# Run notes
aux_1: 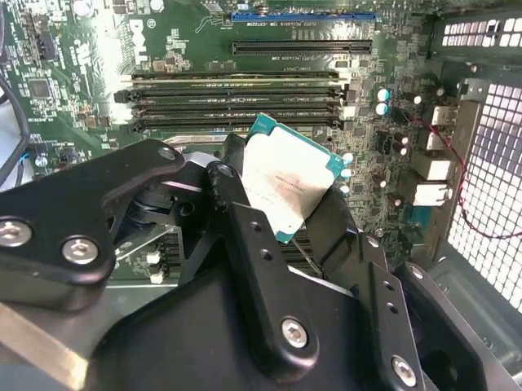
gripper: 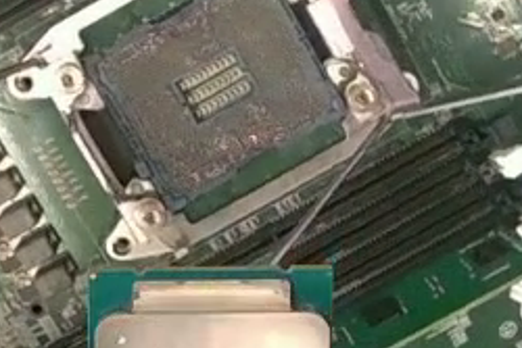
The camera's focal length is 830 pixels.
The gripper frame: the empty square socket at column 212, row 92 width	59 millimetres
